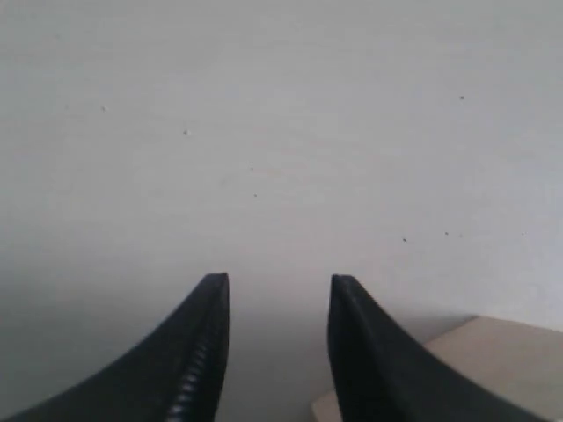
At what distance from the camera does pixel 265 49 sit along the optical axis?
0.19 meters

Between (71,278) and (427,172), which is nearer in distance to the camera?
(71,278)

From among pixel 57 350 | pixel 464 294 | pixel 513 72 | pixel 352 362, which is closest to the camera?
pixel 352 362

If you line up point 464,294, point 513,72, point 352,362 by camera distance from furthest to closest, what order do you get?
point 513,72, point 464,294, point 352,362

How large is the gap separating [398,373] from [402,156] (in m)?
0.13

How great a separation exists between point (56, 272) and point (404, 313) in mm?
137

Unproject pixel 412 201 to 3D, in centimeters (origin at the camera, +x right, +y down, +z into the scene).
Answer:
(5.7, 0.4, 18.7)

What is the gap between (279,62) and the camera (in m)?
0.19

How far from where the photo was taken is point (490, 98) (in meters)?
0.20

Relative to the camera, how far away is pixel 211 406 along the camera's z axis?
0.338 feet

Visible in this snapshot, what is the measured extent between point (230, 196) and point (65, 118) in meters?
0.07

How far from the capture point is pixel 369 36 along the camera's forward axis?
0.20 metres

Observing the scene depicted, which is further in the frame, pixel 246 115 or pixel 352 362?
pixel 246 115

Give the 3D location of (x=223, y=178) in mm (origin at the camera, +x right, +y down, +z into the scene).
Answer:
(-23, -5, 179)

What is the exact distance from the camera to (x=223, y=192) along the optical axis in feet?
0.58

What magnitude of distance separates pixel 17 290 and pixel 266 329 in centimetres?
9.5

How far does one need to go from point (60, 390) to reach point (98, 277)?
0.137 feet

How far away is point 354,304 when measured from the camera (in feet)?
0.32

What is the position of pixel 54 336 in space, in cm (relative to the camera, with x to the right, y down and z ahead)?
(-8.3, 5.3, 16.2)

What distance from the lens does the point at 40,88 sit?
0.18 m

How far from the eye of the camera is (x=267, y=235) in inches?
6.98

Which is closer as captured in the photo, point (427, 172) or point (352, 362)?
point (352, 362)

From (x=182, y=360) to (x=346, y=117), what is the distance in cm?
13.8
